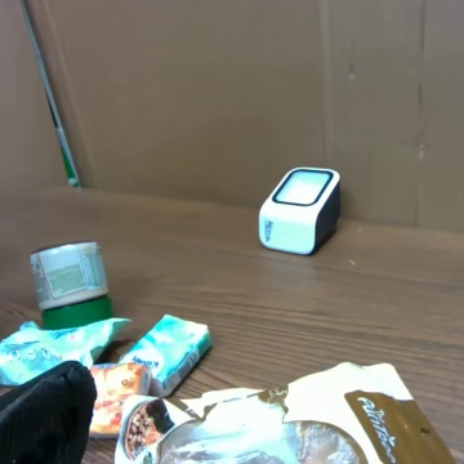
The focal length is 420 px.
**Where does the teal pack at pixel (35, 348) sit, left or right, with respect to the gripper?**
It's left for the teal pack at pixel (35, 348).

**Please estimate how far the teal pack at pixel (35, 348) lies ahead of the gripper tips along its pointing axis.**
22.8 centimetres or so.

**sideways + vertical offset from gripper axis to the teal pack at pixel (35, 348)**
Shift 24.2 centimetres left and 18.6 centimetres down.

